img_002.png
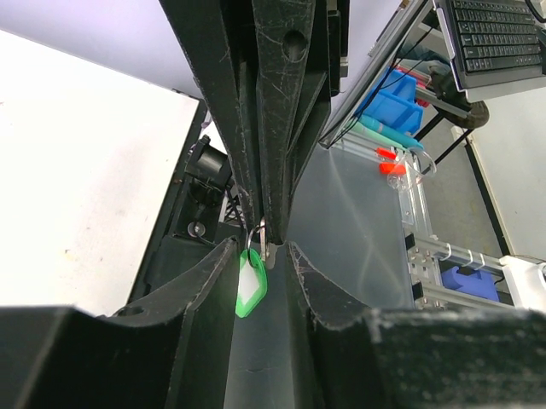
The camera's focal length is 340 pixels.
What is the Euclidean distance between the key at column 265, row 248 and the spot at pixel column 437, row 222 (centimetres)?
221.4 cm
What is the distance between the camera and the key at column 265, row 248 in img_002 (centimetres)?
14.5 cm
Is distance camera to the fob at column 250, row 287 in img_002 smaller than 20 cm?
Yes
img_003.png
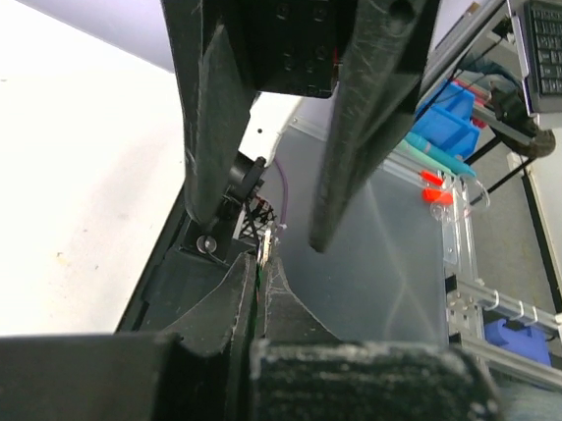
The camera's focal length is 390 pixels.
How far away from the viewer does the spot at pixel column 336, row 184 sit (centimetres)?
14.0 cm
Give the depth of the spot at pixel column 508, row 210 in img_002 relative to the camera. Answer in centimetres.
225.3 cm
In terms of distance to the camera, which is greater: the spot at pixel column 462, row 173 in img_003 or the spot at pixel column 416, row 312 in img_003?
The spot at pixel column 462, row 173 in img_003
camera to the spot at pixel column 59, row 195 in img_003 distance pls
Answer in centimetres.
53.7 cm
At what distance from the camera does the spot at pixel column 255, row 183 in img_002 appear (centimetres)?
13.7 cm
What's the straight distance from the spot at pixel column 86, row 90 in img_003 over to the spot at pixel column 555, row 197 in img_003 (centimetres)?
270.9 cm
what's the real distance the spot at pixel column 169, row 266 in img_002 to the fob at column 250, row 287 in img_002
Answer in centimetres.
43.7 cm
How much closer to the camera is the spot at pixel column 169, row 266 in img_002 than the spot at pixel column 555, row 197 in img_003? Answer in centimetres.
187.6 cm
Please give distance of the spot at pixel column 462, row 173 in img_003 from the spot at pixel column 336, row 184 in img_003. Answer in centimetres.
93.4 cm
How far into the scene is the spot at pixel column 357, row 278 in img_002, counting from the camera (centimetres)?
67.1 cm
